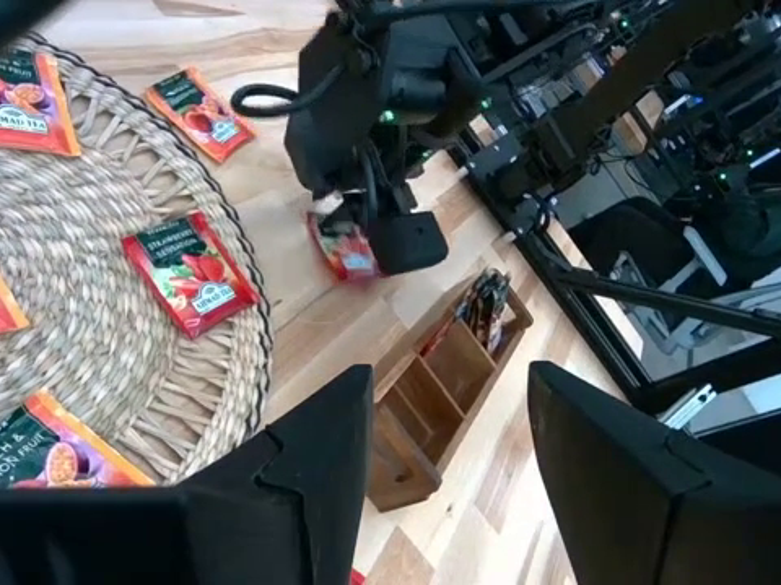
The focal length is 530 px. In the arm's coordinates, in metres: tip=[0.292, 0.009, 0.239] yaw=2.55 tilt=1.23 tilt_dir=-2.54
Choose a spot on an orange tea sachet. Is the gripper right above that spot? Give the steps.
Orange tea sachet: pixel (4, 106)
Spot straight below the gripper: (65, 581)
Error right in the picture ≈ -0.130 m
Error up in the picture ≈ 0.228 m
Picture right, in the arm's axes = (cos(yaw), sin(yaw)) = (cos(2.55), sin(2.55)) = (-0.830, 0.558)
Picture up, in the arm's axes = (-sin(yaw), cos(yaw)) = (-0.558, -0.830)
Move = error right * picture right + error up * picture up = -0.130 * (-0.830, 0.558) + 0.228 * (-0.558, -0.830) = (-0.019, -0.262) m
New position = tip + move = (0.292, 0.009) + (-0.019, -0.262) = (0.273, -0.253) m
Distance to move = sqrt((-0.019)^2 + (-0.262)^2) = 0.263 m
Lined up (within 0.02 m)? 0.263 >= 0.02, so no
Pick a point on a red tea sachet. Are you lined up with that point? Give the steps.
Red tea sachet: pixel (181, 259)
Spot straight below the gripper: (65, 581)
Error right in the picture ≈ -0.008 m (measured parallel to the ground, though from here the point appears right of the landing spot)
Error up in the picture ≈ 0.185 m
Picture right, in the arm's axes = (cos(yaw), sin(yaw)) = (cos(2.55), sin(2.55)) = (-0.830, 0.558)
Picture up, in the arm's axes = (-sin(yaw), cos(yaw)) = (-0.558, -0.830)
Move = error right * picture right + error up * picture up = -0.008 * (-0.830, 0.558) + 0.185 * (-0.558, -0.830) = (-0.097, -0.158) m
New position = tip + move = (0.292, 0.009) + (-0.097, -0.158) = (0.195, -0.149) m
Distance to move = sqrt((-0.097)^2 + (-0.158)^2) = 0.185 m
Lined up (within 0.02 m)? 0.185 >= 0.02, so no
